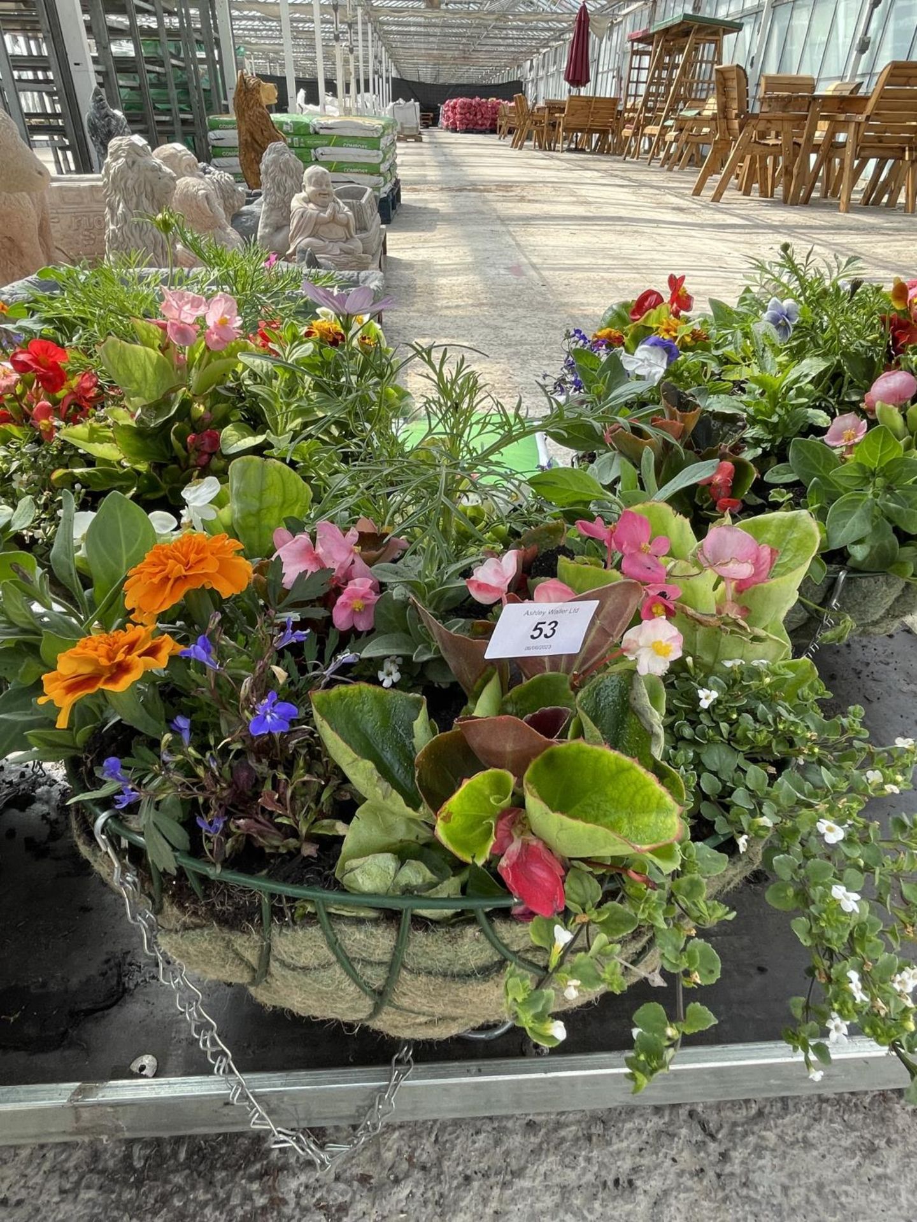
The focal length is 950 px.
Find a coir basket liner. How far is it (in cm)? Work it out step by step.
Position in the image: (362, 948)
Opposite edges: (93, 865), (651, 968)
Span in the image = √((651 − 93)² + (968 − 865)²) = 567 px
Physical span ≈ 32.0 cm
Distance from the camera = focal length × physical span / span in the image = 950 × 32.0 / 567 = 53.6 cm
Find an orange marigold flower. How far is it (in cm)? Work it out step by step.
Position in the image: (104, 666)
Opposite edges: (38, 698), (170, 637)
Span in the image = √((170 − 38)² + (698 − 637)²) = 145 px
Physical span ≈ 7.5 cm
Distance from the camera = focal length × physical span / span in the image = 950 × 7.5 / 145 = 49.1 cm
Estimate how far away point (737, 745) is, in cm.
57.5
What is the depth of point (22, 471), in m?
0.782
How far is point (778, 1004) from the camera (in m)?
0.661
